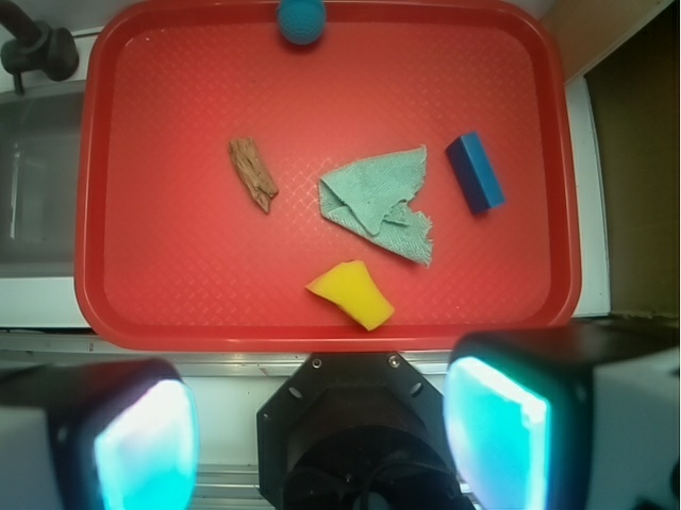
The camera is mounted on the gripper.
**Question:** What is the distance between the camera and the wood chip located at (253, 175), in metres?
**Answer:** about 0.278 metres

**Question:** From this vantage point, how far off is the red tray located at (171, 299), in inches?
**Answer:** about 11.2 inches

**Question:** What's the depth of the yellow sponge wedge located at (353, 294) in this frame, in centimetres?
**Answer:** about 26.7 centimetres

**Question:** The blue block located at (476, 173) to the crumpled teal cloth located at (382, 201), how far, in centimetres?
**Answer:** about 7.6 centimetres

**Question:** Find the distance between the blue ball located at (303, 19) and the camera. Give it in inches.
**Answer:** about 10.6 inches

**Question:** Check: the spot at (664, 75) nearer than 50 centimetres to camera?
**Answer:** yes

